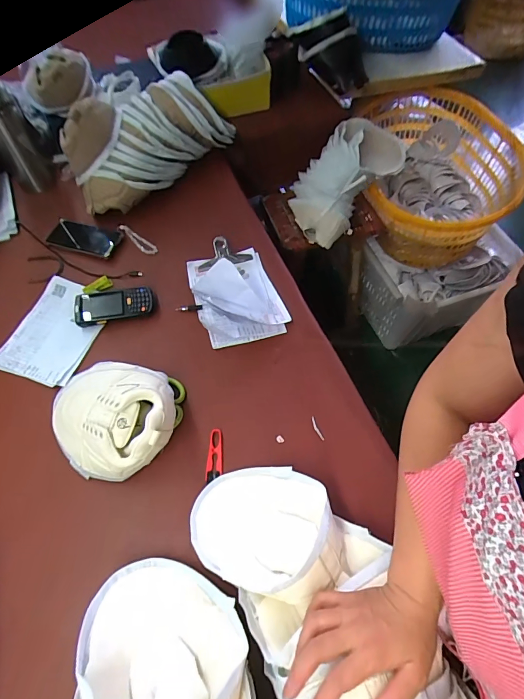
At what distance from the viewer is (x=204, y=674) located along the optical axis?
0.430m

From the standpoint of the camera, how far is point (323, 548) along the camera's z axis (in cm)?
45.7

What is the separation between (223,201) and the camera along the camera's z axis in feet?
3.431

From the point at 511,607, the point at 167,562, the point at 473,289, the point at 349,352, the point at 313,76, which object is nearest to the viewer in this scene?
the point at 511,607

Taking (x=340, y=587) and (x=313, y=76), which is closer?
(x=340, y=587)

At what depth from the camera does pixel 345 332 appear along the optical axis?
1.495 metres

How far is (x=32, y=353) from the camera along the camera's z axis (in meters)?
0.698

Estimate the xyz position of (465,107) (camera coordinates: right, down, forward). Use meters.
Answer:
(0.626, -0.744, 1.155)

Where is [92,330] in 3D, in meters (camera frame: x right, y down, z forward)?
(-0.322, -0.035, 0.713)

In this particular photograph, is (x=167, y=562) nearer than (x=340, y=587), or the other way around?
(x=340, y=587)

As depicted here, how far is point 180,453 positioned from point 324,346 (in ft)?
1.085

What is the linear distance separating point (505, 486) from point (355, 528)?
1.127 ft

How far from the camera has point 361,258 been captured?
4.039 ft

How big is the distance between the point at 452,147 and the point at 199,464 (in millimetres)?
1262

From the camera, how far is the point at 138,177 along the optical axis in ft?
2.775

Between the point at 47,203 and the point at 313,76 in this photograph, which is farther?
the point at 313,76

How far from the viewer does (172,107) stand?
86.5 cm

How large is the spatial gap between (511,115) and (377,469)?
2348 millimetres

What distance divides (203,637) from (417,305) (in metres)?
1.027

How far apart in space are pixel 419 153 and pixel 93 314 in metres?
1.149

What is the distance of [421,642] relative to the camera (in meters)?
0.372

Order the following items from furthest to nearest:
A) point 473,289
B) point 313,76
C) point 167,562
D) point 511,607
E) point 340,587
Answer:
point 473,289 > point 313,76 > point 167,562 > point 340,587 > point 511,607

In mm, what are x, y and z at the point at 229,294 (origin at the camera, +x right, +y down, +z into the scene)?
(-62, -105, 724)
